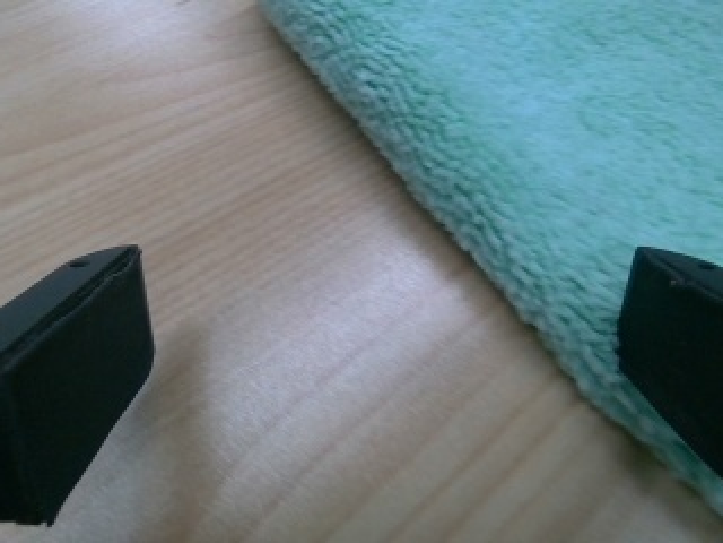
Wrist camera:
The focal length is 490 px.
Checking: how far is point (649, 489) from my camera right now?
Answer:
about 9.7 centimetres
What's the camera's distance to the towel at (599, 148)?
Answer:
about 11.9 centimetres
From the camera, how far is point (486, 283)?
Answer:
about 10.9 centimetres
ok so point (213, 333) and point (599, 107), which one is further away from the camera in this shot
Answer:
point (599, 107)
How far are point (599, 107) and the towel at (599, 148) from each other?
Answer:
about 1.6 centimetres
